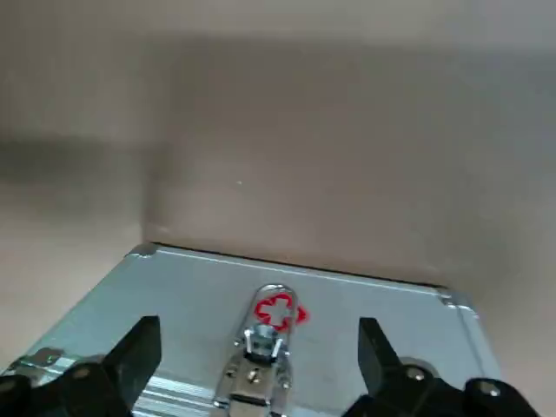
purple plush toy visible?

no

